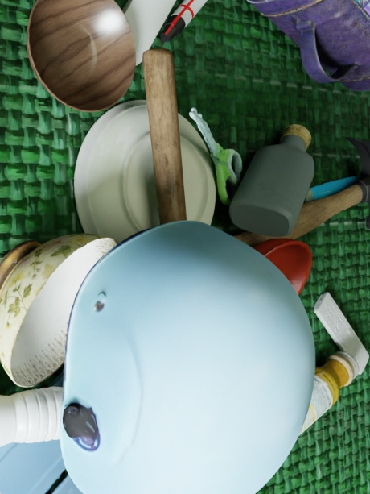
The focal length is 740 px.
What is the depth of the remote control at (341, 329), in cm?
96.6
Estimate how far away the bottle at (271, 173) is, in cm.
84.0
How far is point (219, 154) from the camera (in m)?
0.75
